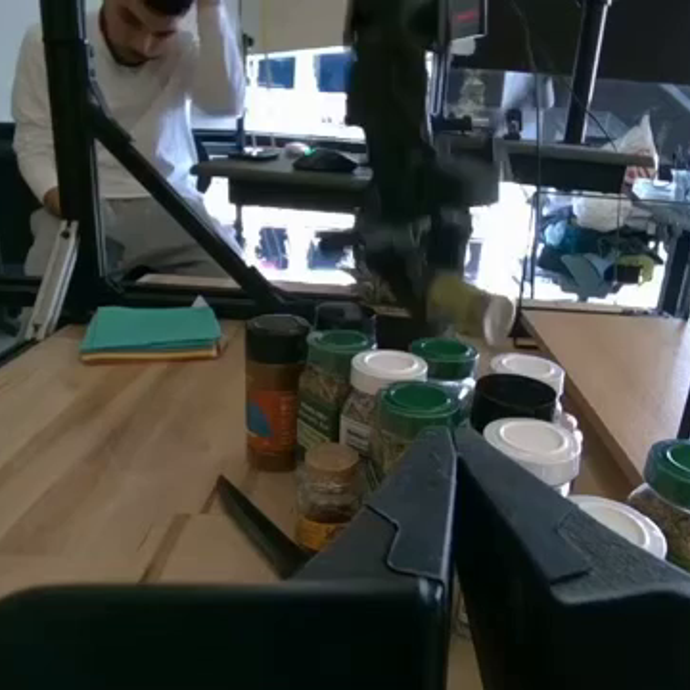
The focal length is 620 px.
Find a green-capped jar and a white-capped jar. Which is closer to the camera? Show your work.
Green-capped jar: at (336, 345), depth ≈ 38.6 cm
White-capped jar: at (537, 441), depth ≈ 28.2 cm
Comparison: 28.2 < 38.6
Closer to the camera: white-capped jar
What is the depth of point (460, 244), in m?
0.53
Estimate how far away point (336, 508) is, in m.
0.35
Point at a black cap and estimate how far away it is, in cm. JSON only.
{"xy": [276, 332], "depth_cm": 41.4}
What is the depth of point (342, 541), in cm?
6.6
